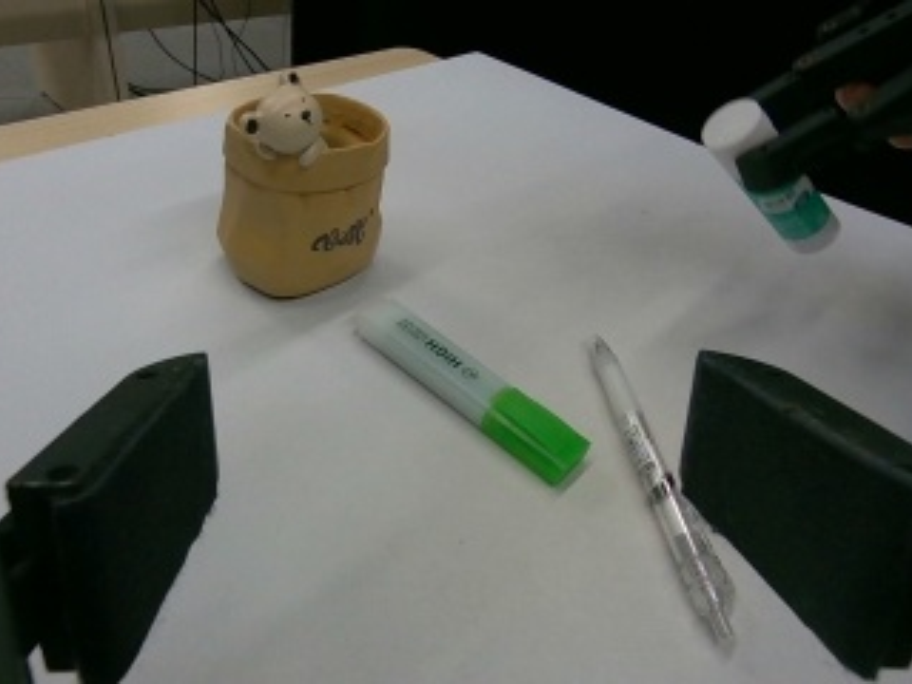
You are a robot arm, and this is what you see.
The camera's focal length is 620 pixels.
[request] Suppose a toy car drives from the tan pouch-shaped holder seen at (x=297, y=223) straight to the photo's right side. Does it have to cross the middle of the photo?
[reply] Yes.
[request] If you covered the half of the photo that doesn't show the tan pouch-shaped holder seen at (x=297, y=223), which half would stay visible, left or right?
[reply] Left.
